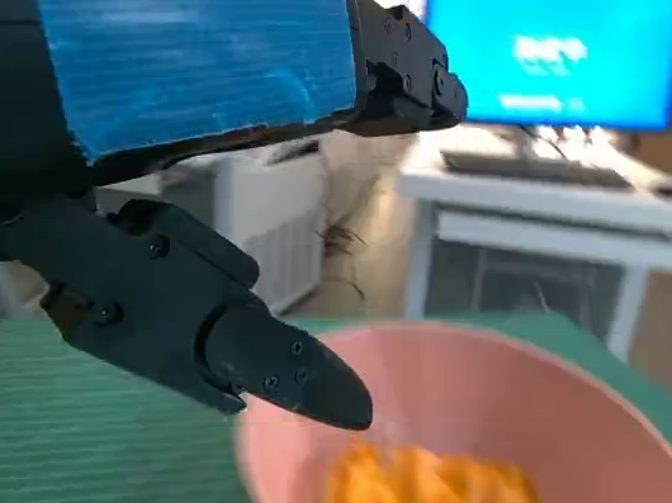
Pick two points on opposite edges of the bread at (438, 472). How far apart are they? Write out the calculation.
Actual size ≈ 9.7 cm
Endpoints: (330, 472), (523, 472)
Size in pixels = 523 - 330 = 193 px
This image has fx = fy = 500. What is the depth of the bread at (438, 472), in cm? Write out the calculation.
Distance from the camera = focal length * actual size / size in pixels = 500 * 9.7 / 193 = 25.1 cm
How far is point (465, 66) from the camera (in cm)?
117.6
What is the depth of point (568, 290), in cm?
137.1
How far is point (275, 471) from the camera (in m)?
0.220
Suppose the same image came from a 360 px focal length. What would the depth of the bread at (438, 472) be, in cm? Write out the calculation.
Distance from the camera = focal length * actual size / size in pixels = 360 * 9.7 / 193 = 18.1 cm
